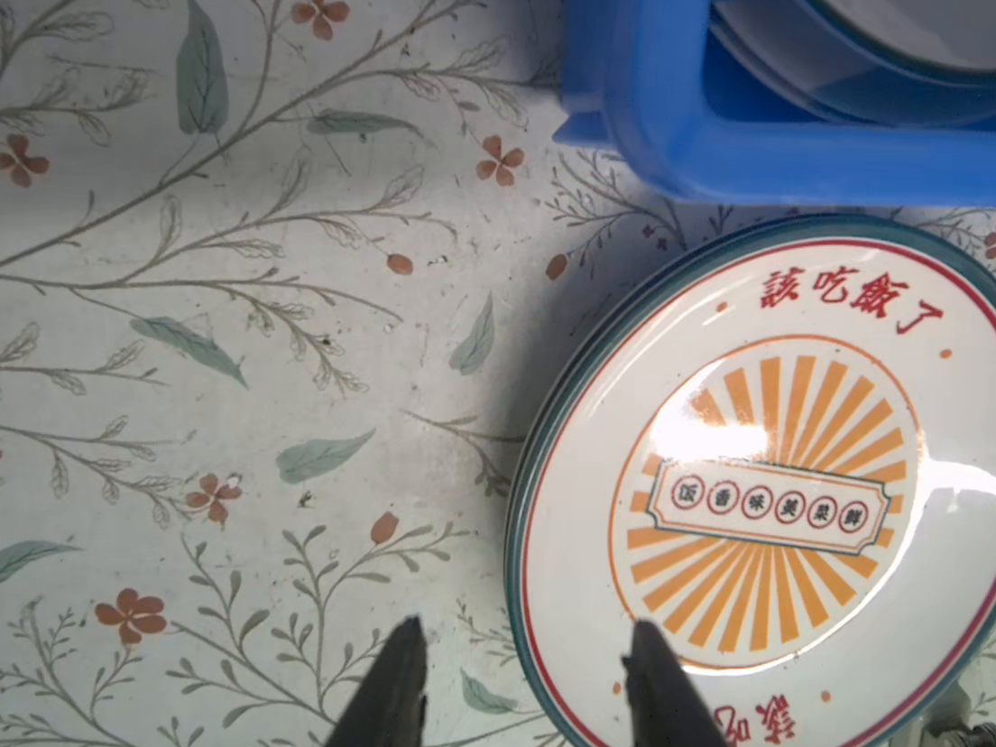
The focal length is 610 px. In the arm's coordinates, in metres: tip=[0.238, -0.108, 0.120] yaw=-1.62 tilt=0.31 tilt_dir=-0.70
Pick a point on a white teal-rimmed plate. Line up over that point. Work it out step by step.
White teal-rimmed plate: pixel (781, 481)
Going straight down, the gripper lands at: (448, 397)
Offset right in the picture: about 0.121 m
Offset up in the picture: about -0.037 m
Picture right, in the arm's axes = (cos(yaw), sin(yaw)) = (cos(-1.62), sin(-1.62)) = (-0.049, -0.999)
Picture up, in the arm's axes = (-sin(yaw), cos(yaw)) = (0.999, -0.049)
Move = offset right * picture right + offset up * picture up = 0.121 * (-0.049, -0.999) + (-0.037) * (0.999, -0.049) = (-0.043, -0.119) m
Target = tip + move = (0.238, -0.108) + (-0.043, -0.119) = (0.195, -0.227) m
Length of the move = sqrt((-0.043)^2 + (-0.119)^2) = 0.127 m
Already lined up (within 0.02 m)? 0.127 >= 0.02, so no
